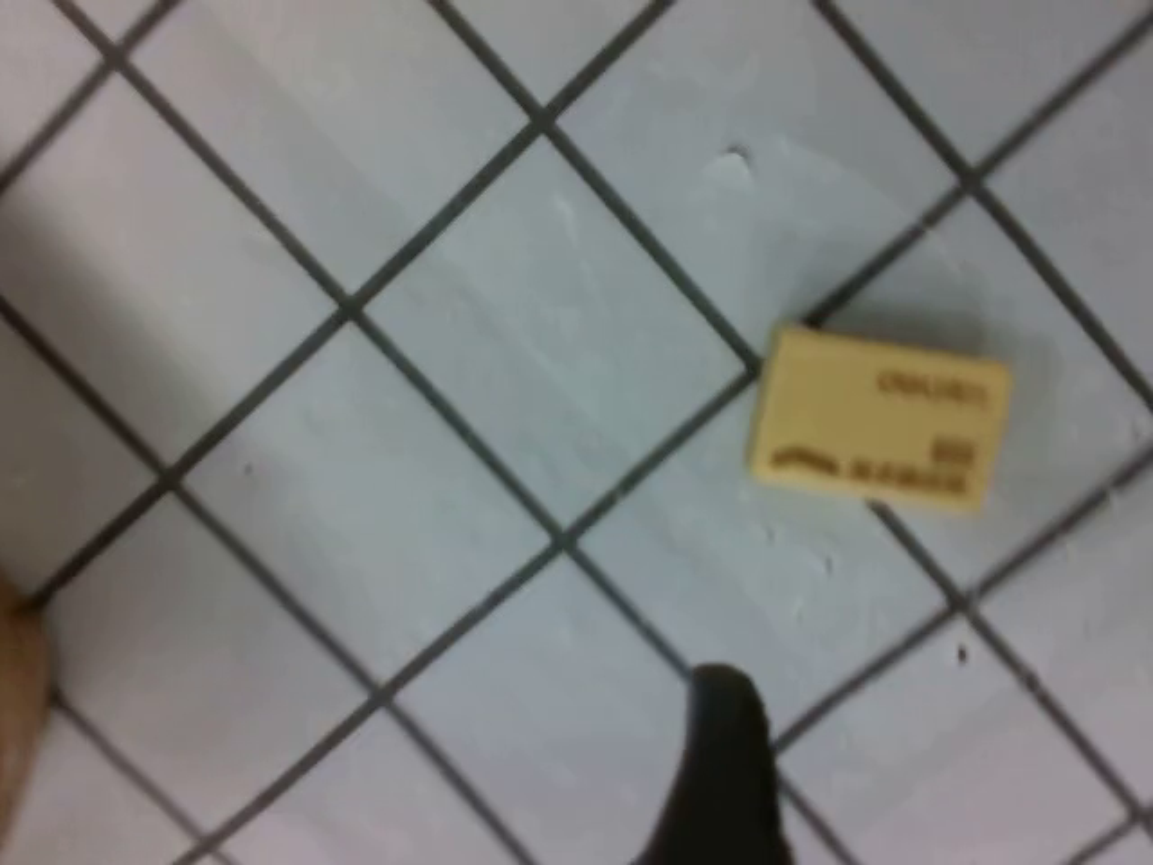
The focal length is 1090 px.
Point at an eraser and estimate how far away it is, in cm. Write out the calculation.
Pixel: (876, 417)
Opposite edges: (757, 399), (1000, 442)
Span in the image = sqrt((1000 - 757)**2 + (442 - 399)**2) = 247 px
True span ~ 3.9 cm
Depth = focal length * true span / span in the image = 1090 * 3.9 / 247 = 17.2 cm
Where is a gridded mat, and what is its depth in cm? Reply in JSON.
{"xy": [449, 361], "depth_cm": 17.8}
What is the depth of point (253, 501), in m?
0.183
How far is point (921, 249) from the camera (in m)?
0.174
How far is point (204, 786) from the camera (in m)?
0.193
